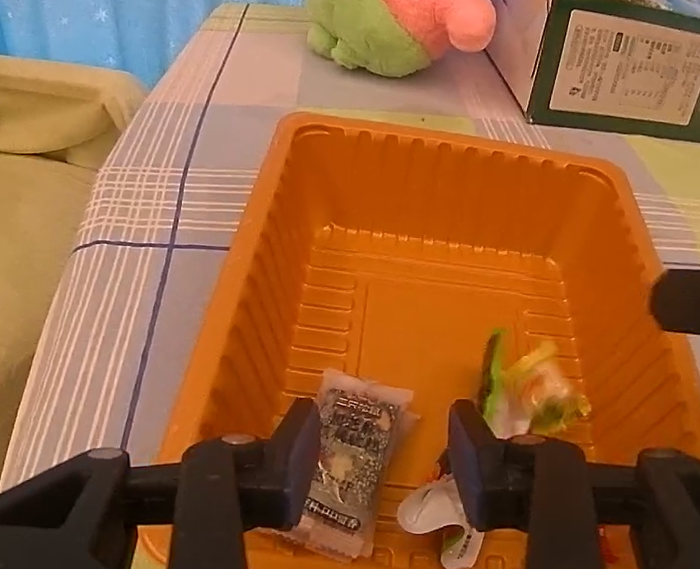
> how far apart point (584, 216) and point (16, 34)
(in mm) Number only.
1185
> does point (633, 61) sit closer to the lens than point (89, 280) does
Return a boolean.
False
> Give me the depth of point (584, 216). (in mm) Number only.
365
